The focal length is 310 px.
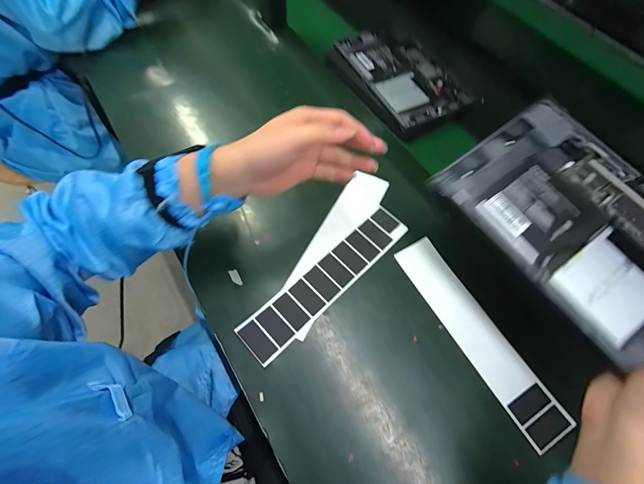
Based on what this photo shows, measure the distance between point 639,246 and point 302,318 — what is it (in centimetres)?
35.0

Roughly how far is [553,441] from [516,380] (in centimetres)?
6.6

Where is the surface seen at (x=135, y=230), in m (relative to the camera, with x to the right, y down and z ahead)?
(-0.184, -0.012, 0.308)

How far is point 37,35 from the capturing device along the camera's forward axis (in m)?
0.536

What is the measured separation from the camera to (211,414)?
1.253ft

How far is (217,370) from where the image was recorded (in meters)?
0.512

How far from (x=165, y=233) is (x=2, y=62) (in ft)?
2.150

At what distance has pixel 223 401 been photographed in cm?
48.8

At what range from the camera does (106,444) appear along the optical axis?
0.218m

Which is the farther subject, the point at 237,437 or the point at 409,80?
the point at 409,80

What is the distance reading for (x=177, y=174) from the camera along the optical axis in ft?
0.996

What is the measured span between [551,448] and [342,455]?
0.746 ft

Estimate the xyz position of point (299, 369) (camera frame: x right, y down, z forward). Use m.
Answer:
(-0.027, 0.151, 0.370)

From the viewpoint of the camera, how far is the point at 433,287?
0.462 meters

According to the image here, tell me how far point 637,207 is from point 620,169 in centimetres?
4.3

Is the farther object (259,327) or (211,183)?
(259,327)

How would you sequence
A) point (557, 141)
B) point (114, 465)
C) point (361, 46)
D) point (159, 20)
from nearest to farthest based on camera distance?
point (114, 465), point (557, 141), point (361, 46), point (159, 20)

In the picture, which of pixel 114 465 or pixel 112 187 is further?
pixel 112 187

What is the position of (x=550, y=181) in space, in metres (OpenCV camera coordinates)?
(0.235, -0.062, 0.319)

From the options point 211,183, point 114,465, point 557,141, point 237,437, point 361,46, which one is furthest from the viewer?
point 361,46

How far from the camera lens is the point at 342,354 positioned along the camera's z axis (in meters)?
0.377

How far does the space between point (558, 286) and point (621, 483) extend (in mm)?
143

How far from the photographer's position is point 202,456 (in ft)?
1.070
